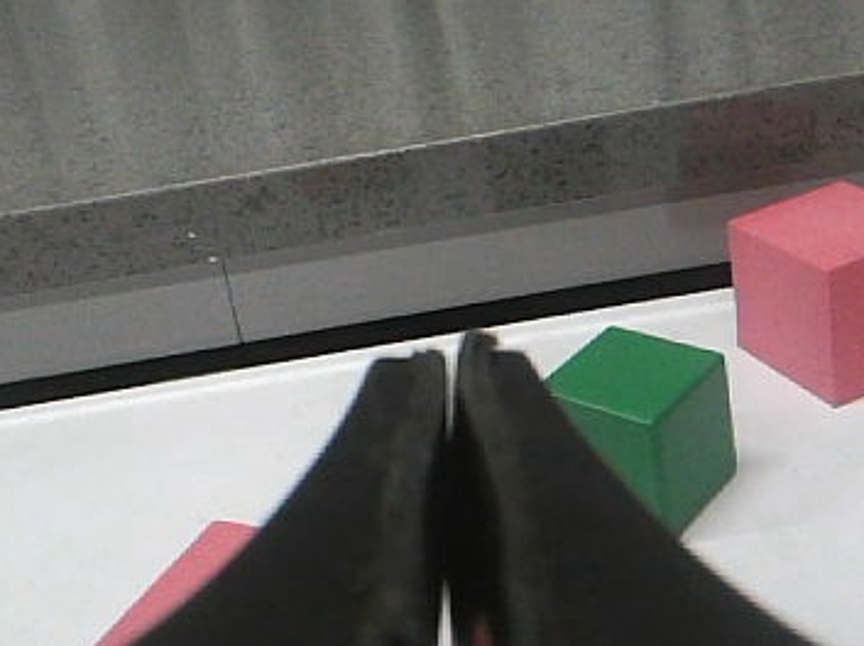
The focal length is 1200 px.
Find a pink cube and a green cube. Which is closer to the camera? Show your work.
Pink cube: pixel (845, 292), depth ≈ 45.2 cm
Green cube: pixel (644, 397), depth ≈ 40.5 cm
Depths: 40.5 < 45.2
Answer: green cube
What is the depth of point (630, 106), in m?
0.539
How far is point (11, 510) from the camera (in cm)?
49.4
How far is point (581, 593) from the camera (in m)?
0.074
